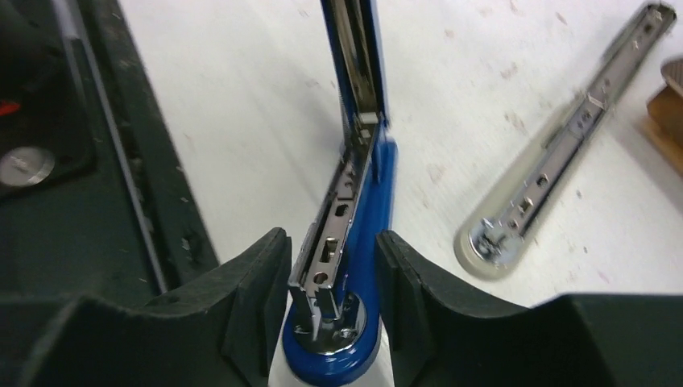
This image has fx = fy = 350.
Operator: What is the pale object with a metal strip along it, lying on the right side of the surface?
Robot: It looks like another stapler, with a pale base.
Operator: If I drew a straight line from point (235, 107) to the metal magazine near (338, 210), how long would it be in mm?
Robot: 139
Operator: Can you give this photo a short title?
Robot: Gripper at an open stapler
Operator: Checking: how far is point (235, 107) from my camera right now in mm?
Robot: 254
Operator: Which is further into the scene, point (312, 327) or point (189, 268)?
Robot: point (189, 268)
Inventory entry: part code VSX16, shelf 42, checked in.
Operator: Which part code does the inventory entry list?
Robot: The part code listed is VSX16.
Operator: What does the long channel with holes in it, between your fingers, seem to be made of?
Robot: Shiny metal
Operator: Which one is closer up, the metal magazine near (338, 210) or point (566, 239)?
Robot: metal magazine near (338, 210)
